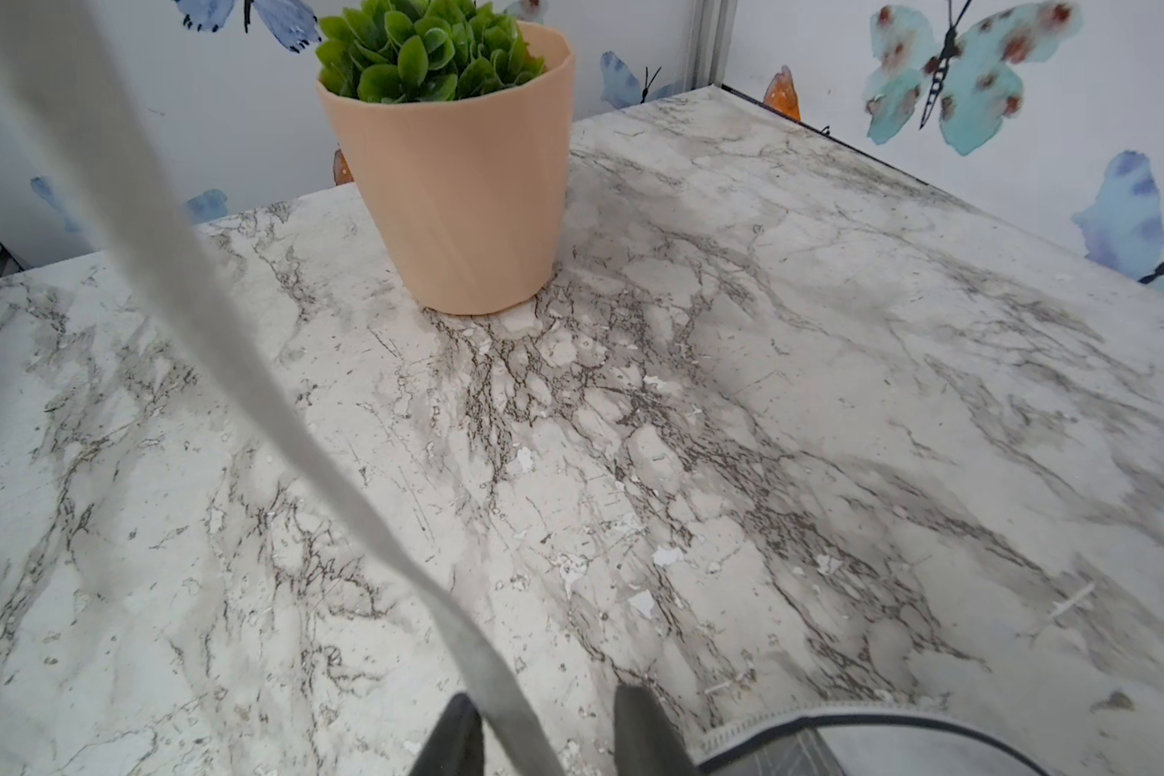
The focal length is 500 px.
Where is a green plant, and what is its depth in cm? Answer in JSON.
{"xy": [410, 46], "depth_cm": 24.9}
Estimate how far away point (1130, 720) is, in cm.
17.2
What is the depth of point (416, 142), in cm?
23.5
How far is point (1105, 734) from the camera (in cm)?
17.0
